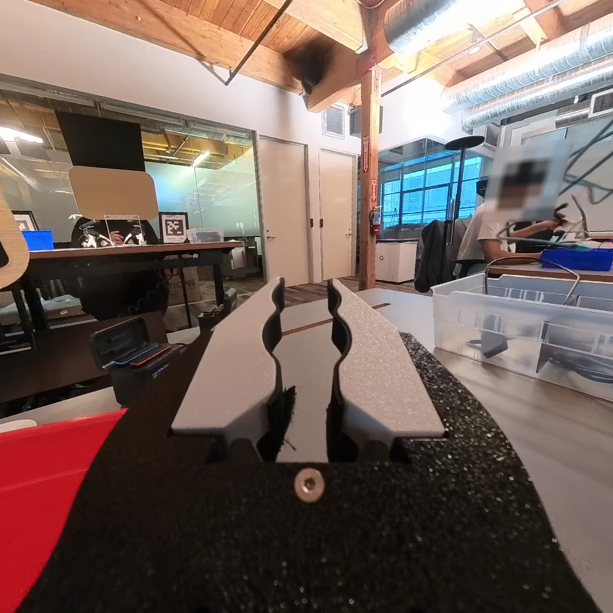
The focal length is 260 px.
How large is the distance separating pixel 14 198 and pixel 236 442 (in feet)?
13.115

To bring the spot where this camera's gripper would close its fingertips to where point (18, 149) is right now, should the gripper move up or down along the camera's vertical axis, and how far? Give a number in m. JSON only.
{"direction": "up", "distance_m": 0.631}

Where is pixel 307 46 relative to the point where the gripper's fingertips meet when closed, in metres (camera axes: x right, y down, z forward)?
(0.020, -3.615, 3.438)

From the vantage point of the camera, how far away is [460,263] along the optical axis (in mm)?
1963

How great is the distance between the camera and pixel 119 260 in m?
1.426

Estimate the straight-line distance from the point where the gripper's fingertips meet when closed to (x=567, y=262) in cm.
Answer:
191.3

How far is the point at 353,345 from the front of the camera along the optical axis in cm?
8.8

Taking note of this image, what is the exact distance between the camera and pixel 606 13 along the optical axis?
10.461 ft

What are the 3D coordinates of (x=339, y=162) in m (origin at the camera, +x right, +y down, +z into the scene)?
(0.627, -2.734, 4.877)

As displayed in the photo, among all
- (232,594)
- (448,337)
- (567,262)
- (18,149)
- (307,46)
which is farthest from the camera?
(307,46)

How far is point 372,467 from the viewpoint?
5.2 centimetres

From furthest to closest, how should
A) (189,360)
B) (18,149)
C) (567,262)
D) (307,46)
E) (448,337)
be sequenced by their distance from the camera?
1. (307,46)
2. (567,262)
3. (18,149)
4. (448,337)
5. (189,360)

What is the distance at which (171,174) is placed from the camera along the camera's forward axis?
3.334 meters

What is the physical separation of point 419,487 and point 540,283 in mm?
574

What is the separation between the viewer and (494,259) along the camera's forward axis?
5.615 ft

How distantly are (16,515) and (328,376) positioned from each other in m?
0.287

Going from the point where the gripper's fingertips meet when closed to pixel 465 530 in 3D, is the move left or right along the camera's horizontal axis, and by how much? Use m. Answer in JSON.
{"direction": "right", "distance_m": 0.027}

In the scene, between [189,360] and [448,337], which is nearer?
[189,360]

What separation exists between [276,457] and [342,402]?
19.3 centimetres

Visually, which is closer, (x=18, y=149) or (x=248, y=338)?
(x=248, y=338)

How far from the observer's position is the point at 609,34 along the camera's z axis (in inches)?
109.95

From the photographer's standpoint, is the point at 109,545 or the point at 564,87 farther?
the point at 564,87

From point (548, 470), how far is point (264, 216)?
4.310 metres

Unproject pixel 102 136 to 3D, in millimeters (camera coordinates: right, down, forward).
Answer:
(-898, -748, 1132)

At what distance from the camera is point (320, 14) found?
8.811 feet

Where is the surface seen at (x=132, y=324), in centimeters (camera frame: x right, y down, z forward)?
(-23.1, 2.4, 34.2)

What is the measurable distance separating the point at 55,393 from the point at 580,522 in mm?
600
